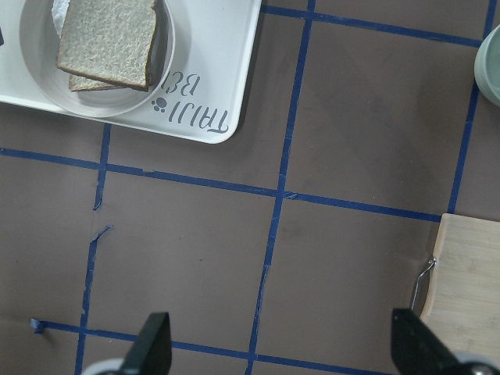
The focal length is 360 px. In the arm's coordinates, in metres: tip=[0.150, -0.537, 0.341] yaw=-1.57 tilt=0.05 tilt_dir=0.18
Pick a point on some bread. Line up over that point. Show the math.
Bread: pixel (109, 31)
Where the gripper would land: (263, 219)
Error right in the picture ≈ -0.182 m
Error up in the picture ≈ 0.239 m
Picture right, in the arm's axes = (cos(yaw), sin(yaw)) = (cos(-1.57), sin(-1.57)) = (0.001, -1.000)
Picture up, in the arm's axes = (-sin(yaw), cos(yaw)) = (1.000, 0.001)
Move = error right × picture right + error up × picture up = -0.182 × (0.001, -1.000) + 0.239 × (1.000, 0.001) = (0.239, 0.182) m
New position = tip + move = (0.150, -0.537) + (0.239, 0.182) = (0.389, -0.355) m
Distance to move = √(0.239² + 0.182²) = 0.300 m
Already lined up (within 0.02 m)? 0.300 ≥ 0.02, so no
